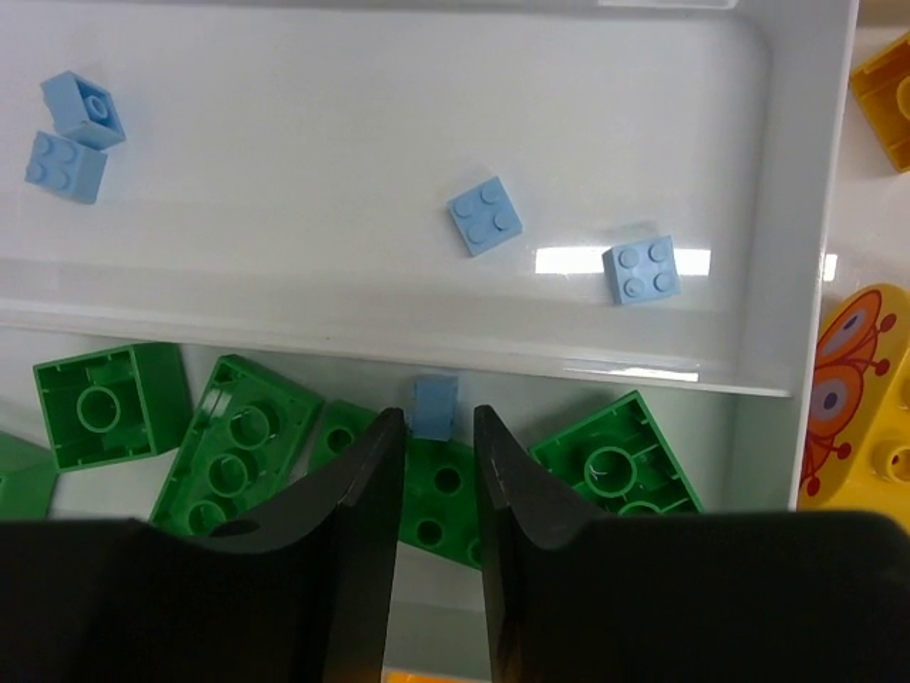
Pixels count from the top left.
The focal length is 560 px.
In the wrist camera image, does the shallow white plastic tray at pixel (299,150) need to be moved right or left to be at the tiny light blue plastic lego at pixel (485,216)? right
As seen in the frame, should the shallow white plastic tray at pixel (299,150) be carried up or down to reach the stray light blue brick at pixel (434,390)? down
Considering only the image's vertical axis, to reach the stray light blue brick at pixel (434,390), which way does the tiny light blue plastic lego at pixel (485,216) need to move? down
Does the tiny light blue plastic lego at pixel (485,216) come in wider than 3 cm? no
